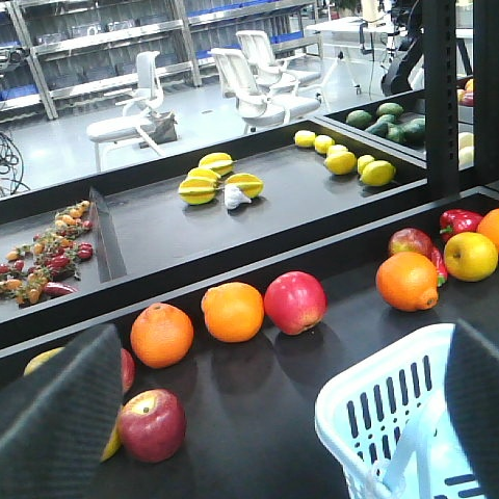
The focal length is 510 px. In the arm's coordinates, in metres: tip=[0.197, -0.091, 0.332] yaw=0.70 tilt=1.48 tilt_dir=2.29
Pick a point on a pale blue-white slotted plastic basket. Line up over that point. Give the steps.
Pale blue-white slotted plastic basket: at (383, 421)
Spot straight below the gripper: below the picture
Gap right in the picture ≈ 0.054 m
Gap up in the picture ≈ 0.280 m
Picture right, in the arm's axes = (cos(yaw), sin(yaw)) = (cos(0.70), sin(0.70)) = (0.765, 0.644)
Picture up, in the arm's axes = (-sin(yaw), cos(yaw)) = (-0.644, 0.765)
Move = gap right * picture right + gap up * picture up = 0.054 * (0.765, 0.644) + 0.280 * (-0.644, 0.765) = (-0.139, 0.249) m
Goal = tip + move = (0.197, -0.091) + (-0.139, 0.249) = (0.058, 0.158) m
Length of the move = sqrt((-0.139)^2 + 0.249^2) = 0.285 m
Lined up before the move (within 0.02 m)? 0.285 >= 0.02, so no
